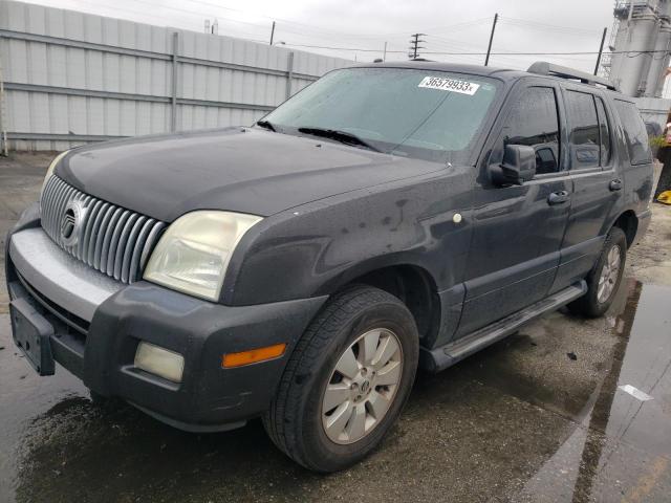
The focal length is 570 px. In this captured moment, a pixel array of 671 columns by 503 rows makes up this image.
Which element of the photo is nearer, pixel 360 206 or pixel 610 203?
pixel 360 206

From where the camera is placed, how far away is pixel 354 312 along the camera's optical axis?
7.27 feet

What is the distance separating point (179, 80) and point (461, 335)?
1003 cm

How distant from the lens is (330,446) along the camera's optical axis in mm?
2330

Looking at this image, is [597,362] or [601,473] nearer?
[601,473]

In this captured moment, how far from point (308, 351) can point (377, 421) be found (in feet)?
2.12

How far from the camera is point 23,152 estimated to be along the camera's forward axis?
32.7 feet

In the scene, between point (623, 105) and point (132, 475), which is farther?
point (623, 105)

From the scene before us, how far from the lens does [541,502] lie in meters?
2.40

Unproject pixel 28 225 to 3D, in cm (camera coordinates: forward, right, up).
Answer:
(277, -149, 12)

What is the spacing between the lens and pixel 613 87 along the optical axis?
15.3 feet

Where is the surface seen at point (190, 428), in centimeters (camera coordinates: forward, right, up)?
(201, -51, -62)

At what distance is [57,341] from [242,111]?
1113 centimetres

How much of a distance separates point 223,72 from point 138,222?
10.7 metres

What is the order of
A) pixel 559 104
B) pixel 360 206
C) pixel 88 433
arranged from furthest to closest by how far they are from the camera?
1. pixel 559 104
2. pixel 88 433
3. pixel 360 206

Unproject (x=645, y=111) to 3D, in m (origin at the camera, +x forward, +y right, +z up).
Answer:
(23.33, 12.69, 5.73)

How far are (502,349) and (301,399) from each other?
2.27 m

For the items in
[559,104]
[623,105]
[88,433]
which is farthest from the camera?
[623,105]

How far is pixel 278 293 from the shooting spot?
6.48ft

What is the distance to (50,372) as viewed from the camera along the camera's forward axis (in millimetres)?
2238

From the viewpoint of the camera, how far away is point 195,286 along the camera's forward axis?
194 cm

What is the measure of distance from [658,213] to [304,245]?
1011 centimetres

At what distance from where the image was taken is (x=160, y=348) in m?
1.89
